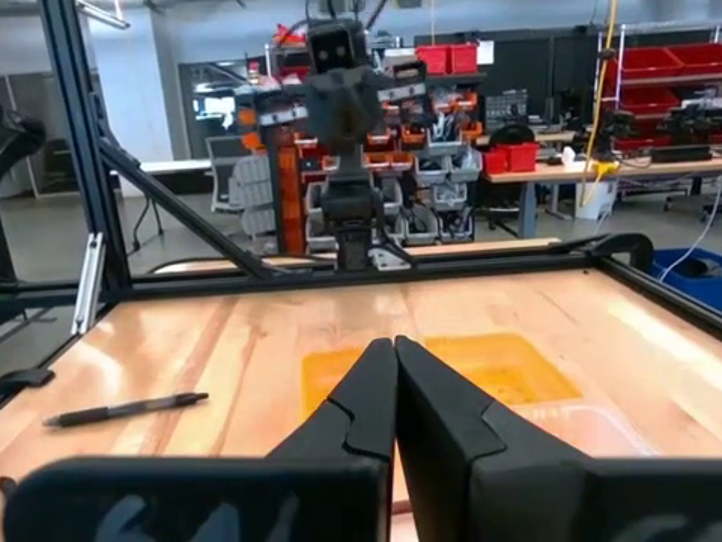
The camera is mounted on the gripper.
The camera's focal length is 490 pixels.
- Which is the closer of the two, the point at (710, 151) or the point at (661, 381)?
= point at (661, 381)
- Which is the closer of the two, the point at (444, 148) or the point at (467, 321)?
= point at (467, 321)
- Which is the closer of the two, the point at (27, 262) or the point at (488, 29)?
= point at (27, 262)
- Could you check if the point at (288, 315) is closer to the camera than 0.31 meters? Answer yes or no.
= no
